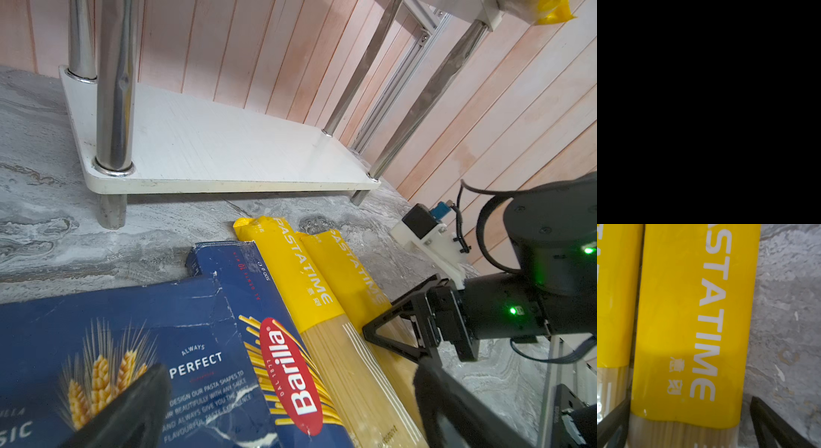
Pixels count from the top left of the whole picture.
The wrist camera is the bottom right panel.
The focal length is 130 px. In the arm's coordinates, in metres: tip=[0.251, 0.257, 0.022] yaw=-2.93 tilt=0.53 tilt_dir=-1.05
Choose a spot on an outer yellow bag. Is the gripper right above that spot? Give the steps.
Outer yellow bag: at (690, 321)
Spot straight below the gripper: (689, 405)
Gap right in the picture: about 0.004 m
Gap up in the picture: about 0.057 m
Picture right, in the arm's axes = (cos(yaw), sin(yaw)) = (cos(-2.93), sin(-2.93)) = (-0.978, -0.210)
Picture up, in the arm's axes = (-sin(yaw), cos(yaw)) = (0.210, -0.978)
Move = gap right * picture right + gap up * picture up = 0.004 * (-0.978, -0.210) + 0.057 * (0.210, -0.978) = (0.008, -0.057) m
New position = tip + move = (0.251, 0.257) + (0.008, -0.057) = (0.259, 0.200) m
Length of the move = sqrt(0.008^2 + (-0.057)^2) = 0.058 m
Lined up (within 0.02 m)? 0.058 >= 0.02, so no
